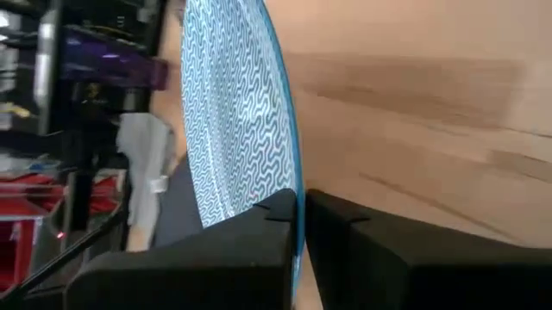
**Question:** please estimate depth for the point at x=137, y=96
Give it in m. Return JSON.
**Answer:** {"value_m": 0.640}

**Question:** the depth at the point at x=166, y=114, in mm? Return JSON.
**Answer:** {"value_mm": 521}

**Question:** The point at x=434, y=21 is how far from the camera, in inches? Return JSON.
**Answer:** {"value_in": 5.6}

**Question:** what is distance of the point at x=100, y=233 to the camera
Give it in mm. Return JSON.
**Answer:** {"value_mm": 656}

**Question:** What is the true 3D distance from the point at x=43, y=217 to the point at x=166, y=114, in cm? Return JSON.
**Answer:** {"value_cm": 288.5}

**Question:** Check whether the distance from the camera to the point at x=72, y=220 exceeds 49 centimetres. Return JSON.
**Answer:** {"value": true}

